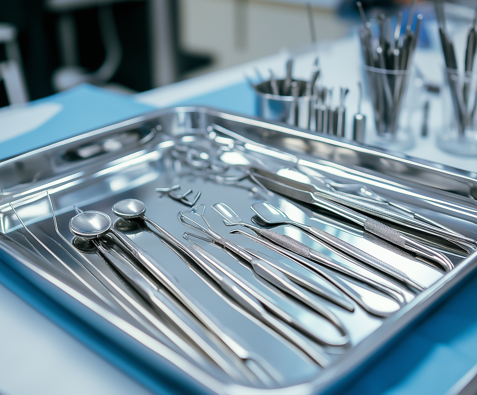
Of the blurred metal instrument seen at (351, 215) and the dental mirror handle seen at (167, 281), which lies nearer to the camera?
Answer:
The dental mirror handle is the nearer one.
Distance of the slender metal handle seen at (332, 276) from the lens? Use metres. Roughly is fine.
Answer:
Somewhere near 0.40 m.
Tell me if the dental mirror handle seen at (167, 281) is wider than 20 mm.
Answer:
no
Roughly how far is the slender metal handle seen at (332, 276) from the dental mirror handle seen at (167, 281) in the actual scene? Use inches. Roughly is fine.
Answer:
4 in or so.
